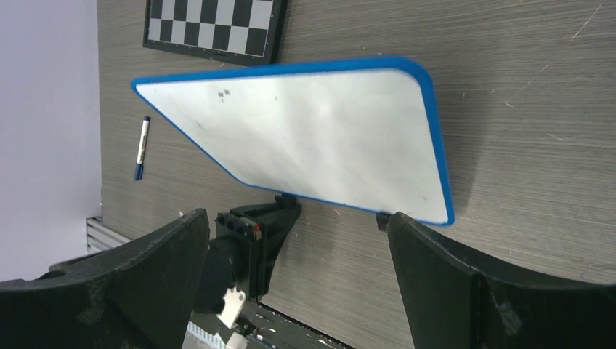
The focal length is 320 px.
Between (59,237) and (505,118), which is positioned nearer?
(505,118)

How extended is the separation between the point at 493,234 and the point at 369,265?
0.471 feet

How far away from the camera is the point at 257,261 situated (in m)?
0.375

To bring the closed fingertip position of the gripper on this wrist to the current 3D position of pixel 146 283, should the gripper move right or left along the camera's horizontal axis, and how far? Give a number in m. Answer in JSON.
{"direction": "left", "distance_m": 0.042}

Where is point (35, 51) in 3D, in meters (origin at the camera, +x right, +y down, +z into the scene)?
(-0.586, -0.277, 0.677)

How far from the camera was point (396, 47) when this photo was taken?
13.64 inches

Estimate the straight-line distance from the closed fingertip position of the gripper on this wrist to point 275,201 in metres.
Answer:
0.317

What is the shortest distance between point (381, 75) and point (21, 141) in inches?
33.05

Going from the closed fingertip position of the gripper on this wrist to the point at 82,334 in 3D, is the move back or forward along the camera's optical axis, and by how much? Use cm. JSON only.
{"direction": "back", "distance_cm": 8.5}

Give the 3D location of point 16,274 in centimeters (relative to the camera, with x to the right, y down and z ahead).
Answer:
(-67.5, 22.5, 72.9)

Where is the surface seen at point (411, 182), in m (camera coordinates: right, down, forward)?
(0.094, 0.003, 0.275)

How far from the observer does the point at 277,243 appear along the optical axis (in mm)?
408

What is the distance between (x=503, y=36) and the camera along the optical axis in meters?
0.291

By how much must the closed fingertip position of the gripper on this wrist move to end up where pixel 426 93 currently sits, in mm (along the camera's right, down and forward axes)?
(74, -68, 33)

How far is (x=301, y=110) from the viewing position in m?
0.246

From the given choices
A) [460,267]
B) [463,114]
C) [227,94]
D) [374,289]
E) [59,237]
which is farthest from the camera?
[59,237]

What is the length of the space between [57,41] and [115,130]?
0.791 ft

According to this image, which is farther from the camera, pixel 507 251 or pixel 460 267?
pixel 507 251

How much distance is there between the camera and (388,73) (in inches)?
7.26

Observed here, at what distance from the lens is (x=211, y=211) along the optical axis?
54.7 centimetres

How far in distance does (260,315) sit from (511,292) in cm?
49.8

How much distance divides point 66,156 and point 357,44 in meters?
0.767

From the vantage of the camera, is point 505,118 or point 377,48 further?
point 377,48

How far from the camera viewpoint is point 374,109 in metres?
0.212

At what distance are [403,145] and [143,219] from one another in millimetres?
622

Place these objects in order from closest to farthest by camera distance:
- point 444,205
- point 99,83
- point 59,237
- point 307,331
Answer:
point 444,205 < point 307,331 < point 99,83 < point 59,237

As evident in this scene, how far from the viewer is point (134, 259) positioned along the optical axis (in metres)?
0.086
